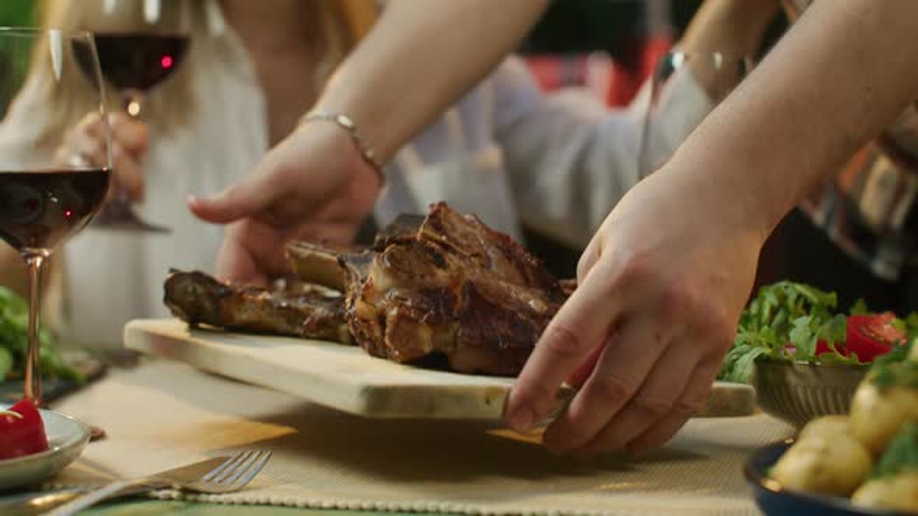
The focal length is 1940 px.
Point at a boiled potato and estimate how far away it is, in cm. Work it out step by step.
Location: (823, 465)
Opposite edges: (772, 470), (872, 460)
Apparent size = √((872 - 772)² + (470 - 460)²) = 100 px
Physical size ≈ 5.9 cm
Distance = focal length × physical size / apparent size = 1940 × 5.9 / 100 = 114.5 cm
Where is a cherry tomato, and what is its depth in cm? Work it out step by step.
Location: (872, 336)
Opposite edges: (845, 341), (901, 331)
Apparent size = √((901 - 845)² + (341 - 331)²) = 57 px
Physical size ≈ 4.3 cm
Distance = focal length × physical size / apparent size = 1940 × 4.3 / 57 = 146.4 cm
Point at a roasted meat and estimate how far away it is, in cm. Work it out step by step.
Location: (441, 291)
Opposite edges: (291, 263), (553, 313)
Apparent size = √((553 - 291)² + (313 - 263)²) = 267 px
Physical size ≈ 20.0 cm
Distance = focal length × physical size / apparent size = 1940 × 20.0 / 267 = 145.3 cm
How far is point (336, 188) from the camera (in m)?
2.01
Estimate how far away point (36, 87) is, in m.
1.49
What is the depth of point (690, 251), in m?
1.32
